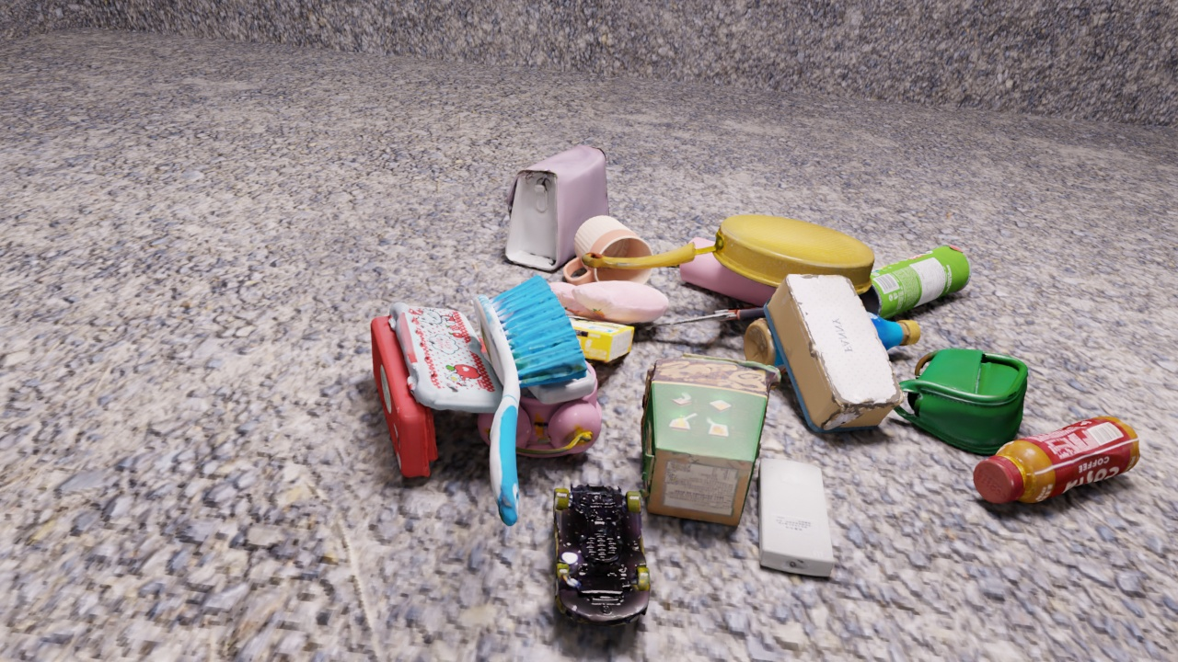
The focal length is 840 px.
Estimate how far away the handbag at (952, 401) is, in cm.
88.4
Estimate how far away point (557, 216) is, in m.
1.19
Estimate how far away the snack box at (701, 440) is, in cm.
72.2
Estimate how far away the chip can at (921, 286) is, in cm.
114.8
